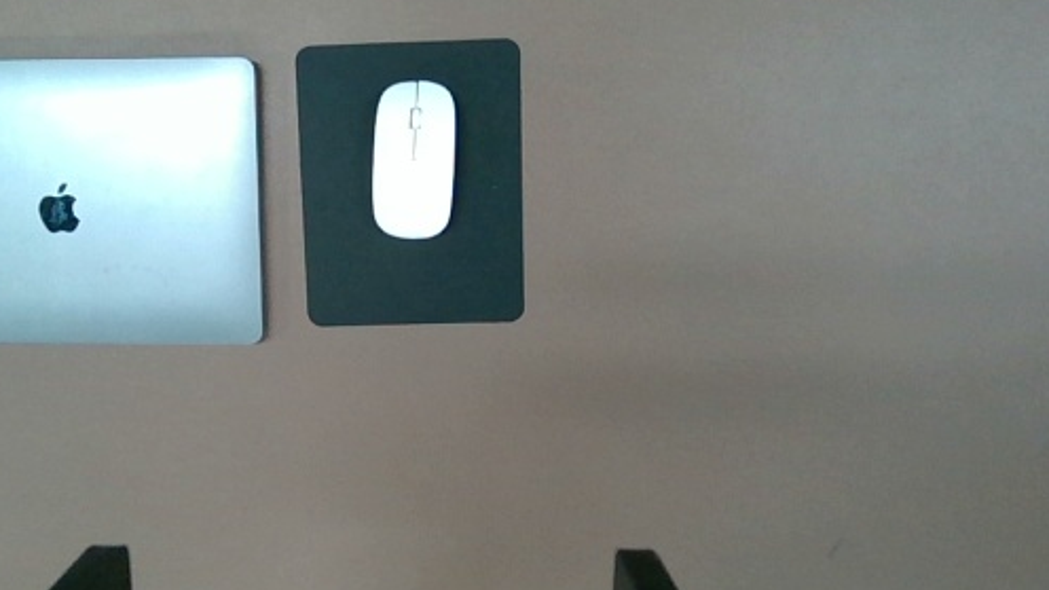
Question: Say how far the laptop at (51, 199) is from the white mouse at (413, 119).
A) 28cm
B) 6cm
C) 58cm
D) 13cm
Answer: A)

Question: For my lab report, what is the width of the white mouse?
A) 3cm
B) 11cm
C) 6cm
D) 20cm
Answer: C)

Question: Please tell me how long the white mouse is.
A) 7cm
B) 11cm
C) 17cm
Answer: B)

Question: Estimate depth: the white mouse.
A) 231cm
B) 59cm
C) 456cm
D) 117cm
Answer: B)

